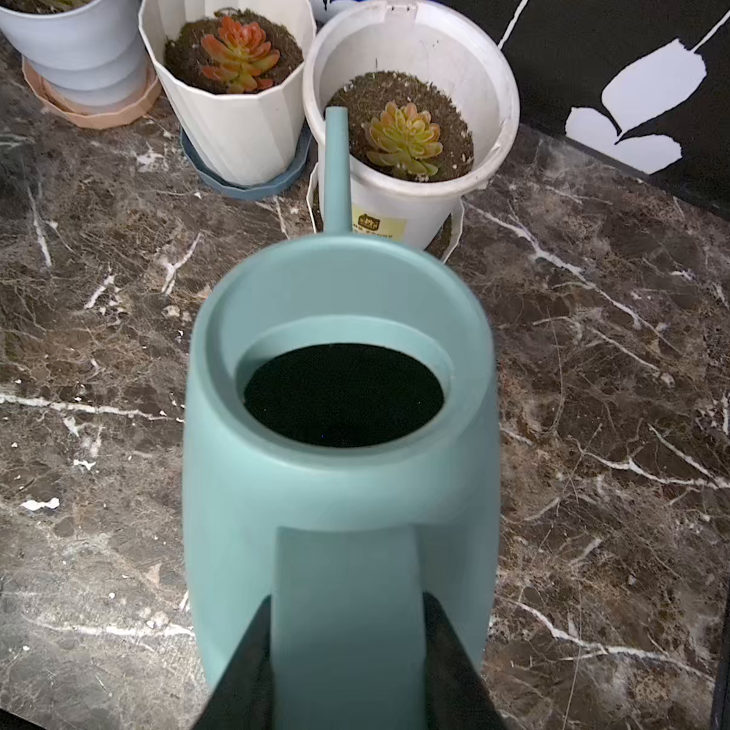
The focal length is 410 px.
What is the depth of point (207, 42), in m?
0.343
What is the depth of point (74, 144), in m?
0.425
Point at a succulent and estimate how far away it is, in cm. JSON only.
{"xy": [246, 56], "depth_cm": 35.0}
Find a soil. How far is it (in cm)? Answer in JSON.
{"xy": [379, 87], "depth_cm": 36.7}
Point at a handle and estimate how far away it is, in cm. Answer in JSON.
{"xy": [347, 640], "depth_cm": 6.8}
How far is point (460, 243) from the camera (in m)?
0.452
